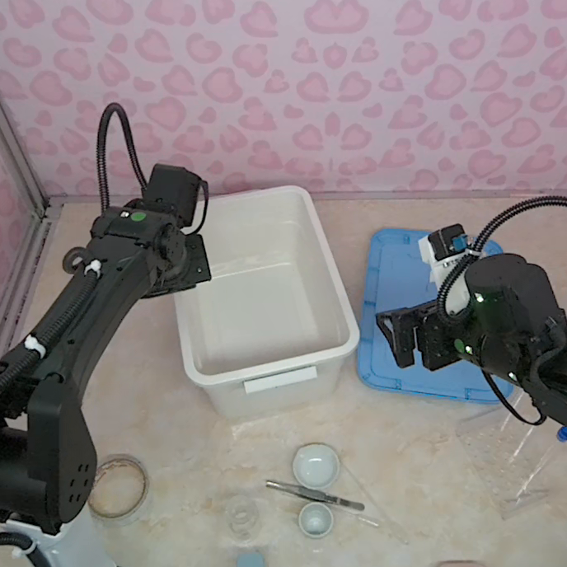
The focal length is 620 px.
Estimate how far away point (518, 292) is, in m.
0.522
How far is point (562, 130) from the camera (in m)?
1.148
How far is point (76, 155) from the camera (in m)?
1.188
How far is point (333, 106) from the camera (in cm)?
110.9
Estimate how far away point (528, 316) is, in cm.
52.8
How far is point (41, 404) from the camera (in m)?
0.462
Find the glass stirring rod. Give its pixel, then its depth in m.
(355, 477), 0.880 m
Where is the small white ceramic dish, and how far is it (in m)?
(316, 519), 0.832 m
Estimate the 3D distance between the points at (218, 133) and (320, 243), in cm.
35.3
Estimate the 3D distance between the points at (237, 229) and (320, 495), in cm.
43.4
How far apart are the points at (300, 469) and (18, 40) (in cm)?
80.5
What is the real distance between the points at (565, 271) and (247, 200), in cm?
58.7
